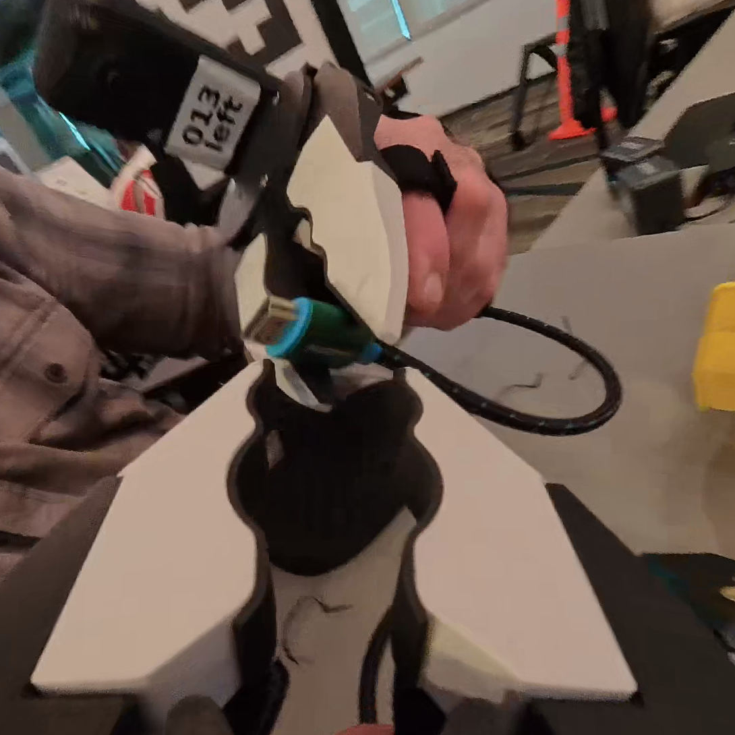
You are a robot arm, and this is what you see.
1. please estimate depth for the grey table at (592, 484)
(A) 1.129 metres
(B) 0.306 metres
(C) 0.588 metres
(B)
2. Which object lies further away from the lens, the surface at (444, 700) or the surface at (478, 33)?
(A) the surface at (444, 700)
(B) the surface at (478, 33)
(B)
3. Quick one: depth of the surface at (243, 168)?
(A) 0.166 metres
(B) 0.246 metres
(B)
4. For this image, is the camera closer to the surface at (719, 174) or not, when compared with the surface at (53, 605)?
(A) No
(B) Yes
(A)
